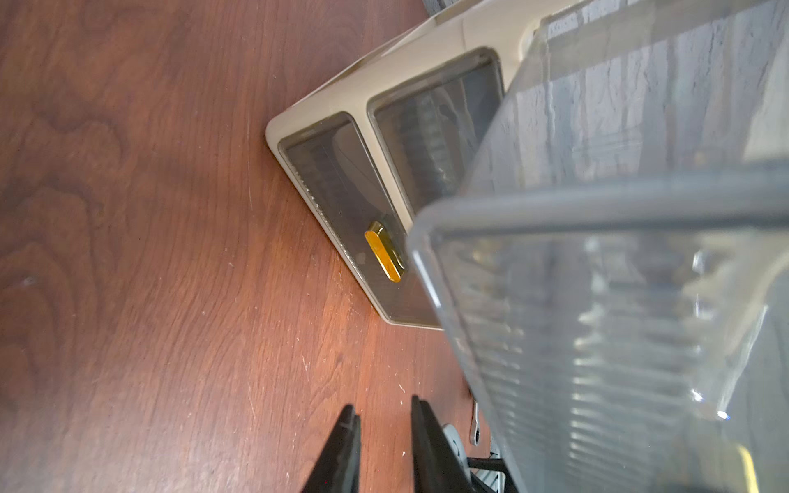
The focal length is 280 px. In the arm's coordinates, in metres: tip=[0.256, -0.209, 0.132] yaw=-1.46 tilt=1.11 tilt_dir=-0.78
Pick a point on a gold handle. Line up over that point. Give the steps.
Gold handle: pixel (384, 256)
Going straight down, the gripper lands at: (215, 362)
Error right in the image ≈ 0.084 m
Error up in the image ≈ 0.060 m
Image right, in the arm's axes = (cos(yaw), sin(yaw)) = (cos(-1.46), sin(-1.46)) = (0.111, -0.994)
Image up, in the arm's axes = (-sin(yaw), cos(yaw)) = (0.994, 0.111)
Move = error right × image right + error up × image up = 0.084 × (0.111, -0.994) + 0.060 × (0.994, 0.111) = (0.069, -0.077) m
Goal = tip + move = (0.256, -0.209) + (0.069, -0.077) = (0.325, -0.286) m
Length of the move = √(0.069² + (-0.077)²) = 0.103 m
Lined up already (within 0.02 m)? 0.103 ≥ 0.02, so no
